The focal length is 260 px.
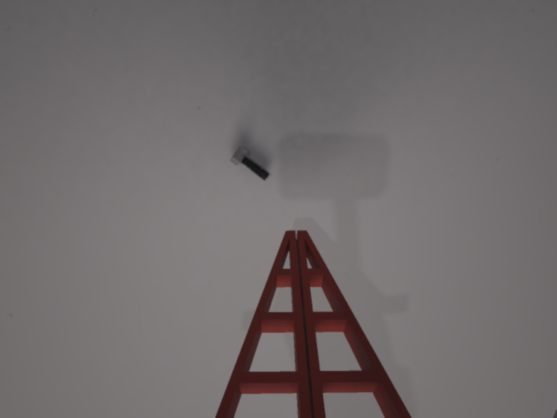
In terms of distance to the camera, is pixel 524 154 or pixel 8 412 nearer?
pixel 8 412

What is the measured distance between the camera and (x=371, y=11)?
0.521 ft

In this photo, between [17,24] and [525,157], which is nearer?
[17,24]

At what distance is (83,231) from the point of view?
14.4 cm

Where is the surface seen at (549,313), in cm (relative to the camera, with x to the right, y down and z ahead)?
(23.6, 9.1, 22.7)

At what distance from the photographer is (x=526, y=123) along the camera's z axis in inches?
7.62

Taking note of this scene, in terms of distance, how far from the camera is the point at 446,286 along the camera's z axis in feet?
0.656

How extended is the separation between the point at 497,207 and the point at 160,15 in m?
0.258

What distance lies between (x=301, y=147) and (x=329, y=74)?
4.7cm

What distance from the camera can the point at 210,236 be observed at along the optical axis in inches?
6.23

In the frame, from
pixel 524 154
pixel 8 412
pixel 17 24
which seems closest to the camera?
pixel 17 24

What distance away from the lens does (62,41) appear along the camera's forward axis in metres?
0.130

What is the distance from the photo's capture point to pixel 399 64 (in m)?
0.167

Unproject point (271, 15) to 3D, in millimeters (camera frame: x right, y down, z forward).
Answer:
(-4, -110, 148)

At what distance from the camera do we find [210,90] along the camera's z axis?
14.7 cm

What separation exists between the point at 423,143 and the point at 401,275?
0.310 ft

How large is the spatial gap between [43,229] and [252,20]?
0.162 m

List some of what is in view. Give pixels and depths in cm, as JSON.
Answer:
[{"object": "bolt", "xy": [248, 163], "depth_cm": 14.9}]
